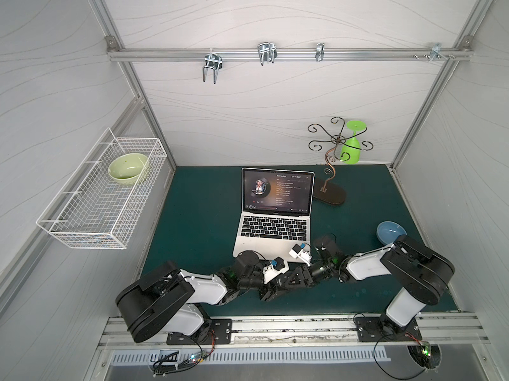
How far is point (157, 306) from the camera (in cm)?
44.4
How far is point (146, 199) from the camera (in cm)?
70.2
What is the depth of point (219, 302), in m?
0.643
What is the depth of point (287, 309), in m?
0.805
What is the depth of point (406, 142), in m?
1.136
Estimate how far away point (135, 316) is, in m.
0.425
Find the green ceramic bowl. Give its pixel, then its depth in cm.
(125, 169), 74.8 cm
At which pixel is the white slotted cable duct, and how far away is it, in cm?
(283, 355), 71.6 cm
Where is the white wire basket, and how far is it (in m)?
(119, 179), 0.671 m
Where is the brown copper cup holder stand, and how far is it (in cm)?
(340, 140), 88.7 cm
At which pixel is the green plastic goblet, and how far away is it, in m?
(350, 147), 0.861 m
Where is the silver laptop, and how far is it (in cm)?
(276, 219), 101.9 cm
